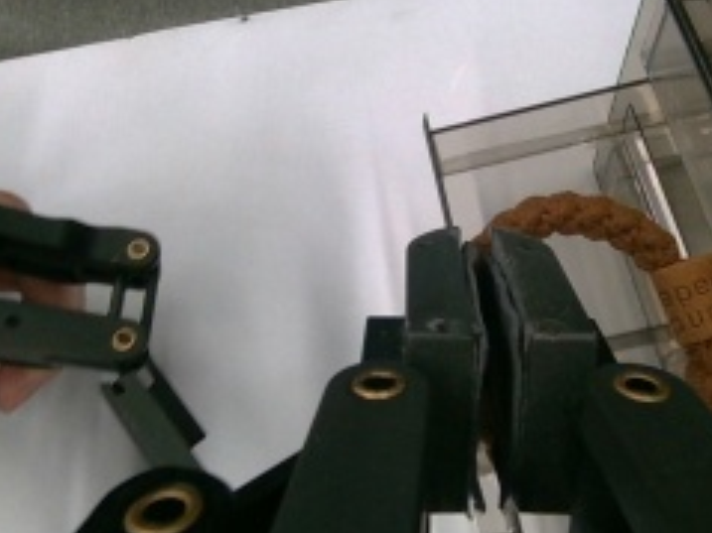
[request] Out of the spot at pixel (382, 385) and the spot at pixel (111, 174), which one is the farther away?
A: the spot at pixel (382, 385) B: the spot at pixel (111, 174)
[reply] B: the spot at pixel (111, 174)
[request] Out of the spot at pixel (320, 153) and the spot at pixel (4, 308), which one is the farther away?
A: the spot at pixel (4, 308) B: the spot at pixel (320, 153)
[reply] B: the spot at pixel (320, 153)
[request] Out of the spot at pixel (87, 358) and the spot at pixel (233, 189), which one is the farther away?
A: the spot at pixel (233, 189) B: the spot at pixel (87, 358)
[reply] A: the spot at pixel (233, 189)
[request] For this image, is the spot at pixel (332, 81) less than 12 cm away from the camera?
A: No B: Yes
[reply] A: No
[request] If I drew a straight line from the spot at pixel (233, 189) to the spot at pixel (87, 358), how long would it be?
A: 21.4 cm B: 14.0 cm C: 32.8 cm
[reply] B: 14.0 cm
